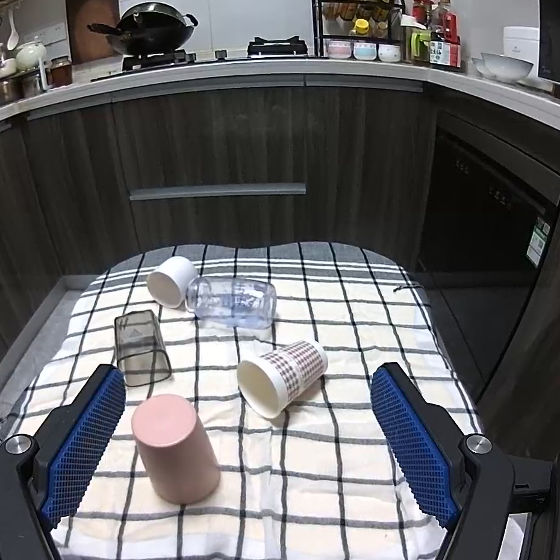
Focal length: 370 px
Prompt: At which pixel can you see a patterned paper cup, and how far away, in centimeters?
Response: <280, 376>, 38.5 centimetres

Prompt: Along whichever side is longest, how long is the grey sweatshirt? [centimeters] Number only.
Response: not in frame

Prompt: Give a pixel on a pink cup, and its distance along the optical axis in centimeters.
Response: <175, 455>, 27.8 centimetres

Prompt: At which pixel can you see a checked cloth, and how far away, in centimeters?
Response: <339, 457>, 35.5 centimetres

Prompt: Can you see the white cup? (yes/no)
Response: yes

